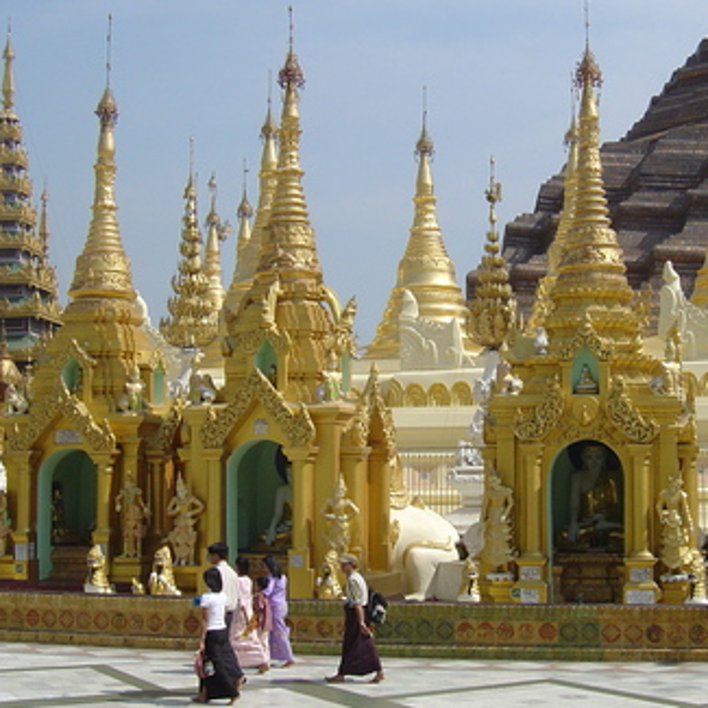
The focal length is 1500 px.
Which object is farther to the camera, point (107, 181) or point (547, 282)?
point (547, 282)

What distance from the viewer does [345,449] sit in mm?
17497

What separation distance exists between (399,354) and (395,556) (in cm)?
1611

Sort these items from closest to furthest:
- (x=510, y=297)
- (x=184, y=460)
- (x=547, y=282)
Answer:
1. (x=184, y=460)
2. (x=547, y=282)
3. (x=510, y=297)

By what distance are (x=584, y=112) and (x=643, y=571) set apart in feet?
17.9

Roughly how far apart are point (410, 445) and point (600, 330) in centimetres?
1423

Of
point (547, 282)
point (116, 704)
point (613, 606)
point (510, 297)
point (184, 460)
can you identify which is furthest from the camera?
point (510, 297)

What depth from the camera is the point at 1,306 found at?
5581 cm

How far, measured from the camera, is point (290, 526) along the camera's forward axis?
1789 centimetres

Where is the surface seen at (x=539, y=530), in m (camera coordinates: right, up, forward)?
(1.96, -1.87, 15.86)

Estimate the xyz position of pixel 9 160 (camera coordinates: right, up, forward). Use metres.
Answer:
(-13.27, 7.49, 58.45)

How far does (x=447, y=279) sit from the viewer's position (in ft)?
126

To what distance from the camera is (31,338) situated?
2146 inches

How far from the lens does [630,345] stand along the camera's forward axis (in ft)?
53.7

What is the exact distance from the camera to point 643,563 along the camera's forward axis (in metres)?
15.4

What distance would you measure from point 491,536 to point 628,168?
3365 centimetres

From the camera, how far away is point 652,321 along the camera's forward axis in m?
35.6

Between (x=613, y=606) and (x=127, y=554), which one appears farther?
(x=127, y=554)

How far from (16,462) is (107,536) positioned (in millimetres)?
1781

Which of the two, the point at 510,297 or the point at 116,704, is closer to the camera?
the point at 116,704

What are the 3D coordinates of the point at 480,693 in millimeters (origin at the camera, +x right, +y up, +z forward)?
(1093, -2937, 12972)

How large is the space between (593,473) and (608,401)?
160 centimetres

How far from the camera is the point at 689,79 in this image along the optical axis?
51535 millimetres
